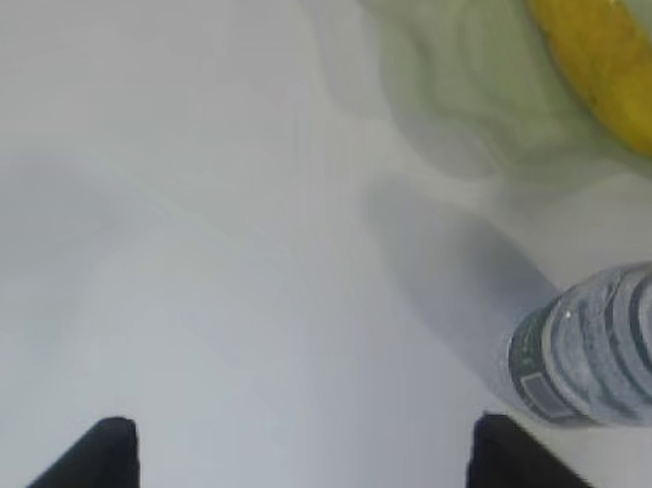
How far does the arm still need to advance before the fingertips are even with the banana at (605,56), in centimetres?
approximately 28.7 centimetres
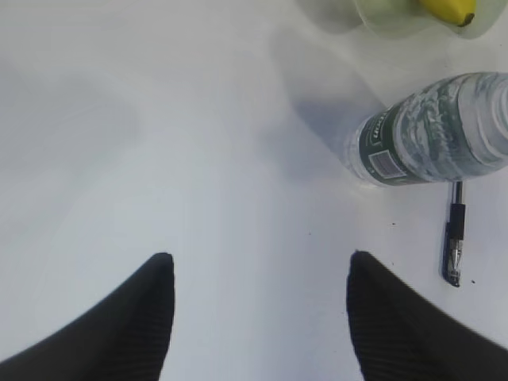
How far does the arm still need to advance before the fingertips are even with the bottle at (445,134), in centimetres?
approximately 10.1 centimetres
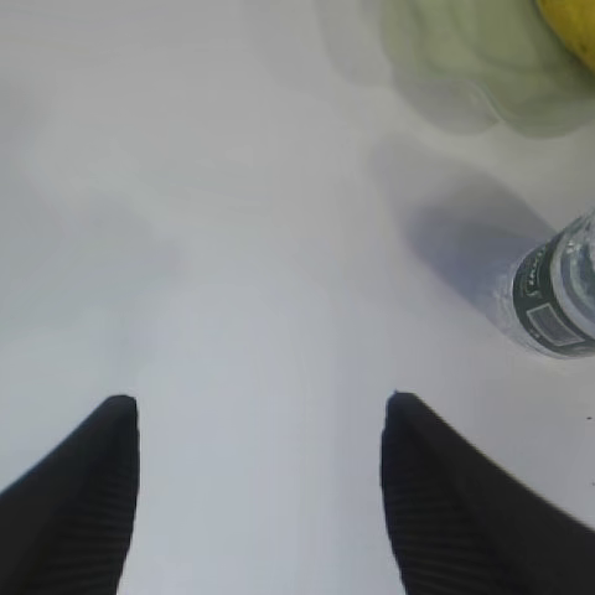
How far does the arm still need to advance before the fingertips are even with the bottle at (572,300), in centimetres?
approximately 12.3 centimetres
